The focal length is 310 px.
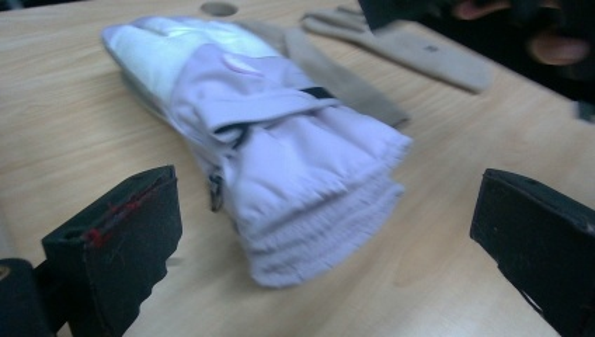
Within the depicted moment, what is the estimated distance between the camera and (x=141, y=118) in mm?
255

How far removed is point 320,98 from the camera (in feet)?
0.62

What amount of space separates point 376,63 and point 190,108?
0.26 m

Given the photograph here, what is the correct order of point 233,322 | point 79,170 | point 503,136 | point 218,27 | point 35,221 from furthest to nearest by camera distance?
1. point 503,136
2. point 218,27
3. point 79,170
4. point 35,221
5. point 233,322

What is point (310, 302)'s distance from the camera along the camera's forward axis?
0.573 feet

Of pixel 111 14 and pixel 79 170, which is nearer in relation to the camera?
pixel 79 170

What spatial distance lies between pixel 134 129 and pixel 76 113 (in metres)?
0.05

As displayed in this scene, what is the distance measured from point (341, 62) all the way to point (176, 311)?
1.007ft

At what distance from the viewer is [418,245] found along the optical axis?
8.26 inches

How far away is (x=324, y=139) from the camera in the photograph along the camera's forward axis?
0.540 feet

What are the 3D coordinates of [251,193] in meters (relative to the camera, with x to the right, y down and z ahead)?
(-0.021, 0.011, 0.142)

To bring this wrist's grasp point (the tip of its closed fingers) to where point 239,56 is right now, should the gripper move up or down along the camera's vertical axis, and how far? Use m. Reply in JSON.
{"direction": "up", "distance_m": 0.086}

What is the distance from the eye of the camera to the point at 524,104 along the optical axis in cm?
35.4

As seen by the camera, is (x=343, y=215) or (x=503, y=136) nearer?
(x=343, y=215)

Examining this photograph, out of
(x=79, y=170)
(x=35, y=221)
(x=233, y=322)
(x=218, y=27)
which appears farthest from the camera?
(x=218, y=27)

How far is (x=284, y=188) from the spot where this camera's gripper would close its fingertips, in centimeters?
3.5

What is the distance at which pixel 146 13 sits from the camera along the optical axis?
380mm

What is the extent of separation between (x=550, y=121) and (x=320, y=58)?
0.875 ft

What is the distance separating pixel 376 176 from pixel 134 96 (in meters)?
0.23

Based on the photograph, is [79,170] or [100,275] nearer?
[100,275]

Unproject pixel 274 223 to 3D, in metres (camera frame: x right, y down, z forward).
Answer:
(-0.011, 0.026, 0.145)

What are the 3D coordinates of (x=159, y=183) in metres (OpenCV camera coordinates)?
(-0.034, 0.004, 0.075)

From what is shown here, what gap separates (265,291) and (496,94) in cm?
35.2

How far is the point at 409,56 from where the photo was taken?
37.1 centimetres

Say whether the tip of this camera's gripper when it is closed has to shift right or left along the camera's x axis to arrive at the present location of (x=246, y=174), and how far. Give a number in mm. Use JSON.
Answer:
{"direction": "left", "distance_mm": 34}

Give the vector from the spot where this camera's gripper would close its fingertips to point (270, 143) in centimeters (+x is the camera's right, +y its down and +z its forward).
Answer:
(-2.4, -2.0, 4.6)

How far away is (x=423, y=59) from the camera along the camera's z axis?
1.213 feet
